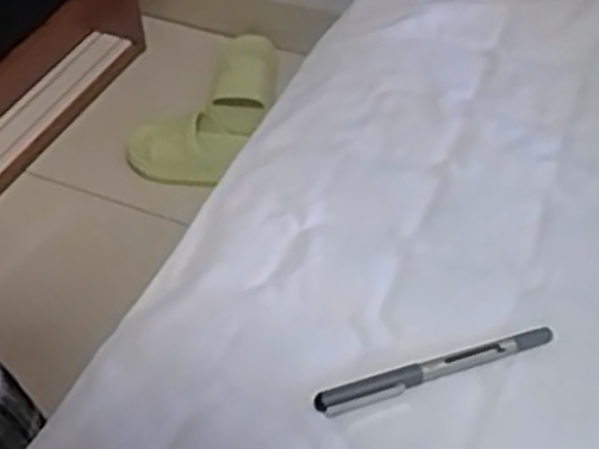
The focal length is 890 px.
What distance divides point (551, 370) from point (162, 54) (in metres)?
1.32

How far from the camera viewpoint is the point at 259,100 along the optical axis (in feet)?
4.61

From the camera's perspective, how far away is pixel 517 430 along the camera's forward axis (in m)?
0.46

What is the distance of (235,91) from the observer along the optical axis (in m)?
1.43

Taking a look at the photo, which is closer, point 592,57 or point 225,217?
point 225,217

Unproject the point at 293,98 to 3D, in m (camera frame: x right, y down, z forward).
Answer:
(-0.005, -0.101, 0.717)

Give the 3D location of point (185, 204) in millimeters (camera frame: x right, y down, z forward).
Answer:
(-163, -29, 1280)

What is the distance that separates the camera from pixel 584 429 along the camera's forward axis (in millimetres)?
452

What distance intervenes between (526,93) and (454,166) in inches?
3.24

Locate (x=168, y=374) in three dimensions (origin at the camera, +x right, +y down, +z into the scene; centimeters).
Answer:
(-7.3, 8.4, 50.2)

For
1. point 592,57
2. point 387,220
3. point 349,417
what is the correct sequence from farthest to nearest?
point 592,57, point 387,220, point 349,417

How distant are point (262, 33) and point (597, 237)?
1.08m

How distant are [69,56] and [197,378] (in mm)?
1206

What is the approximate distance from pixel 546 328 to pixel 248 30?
1.16 metres

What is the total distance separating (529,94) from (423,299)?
19.7cm

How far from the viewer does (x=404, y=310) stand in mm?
514

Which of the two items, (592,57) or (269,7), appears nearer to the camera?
(592,57)

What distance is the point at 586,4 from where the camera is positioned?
2.434 feet

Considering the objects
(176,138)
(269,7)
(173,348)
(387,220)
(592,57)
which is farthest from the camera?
(269,7)

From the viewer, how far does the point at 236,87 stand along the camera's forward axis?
1.42 meters

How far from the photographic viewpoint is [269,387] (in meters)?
0.48

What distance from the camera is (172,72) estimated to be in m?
1.69

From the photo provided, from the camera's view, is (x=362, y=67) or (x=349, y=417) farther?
(x=362, y=67)
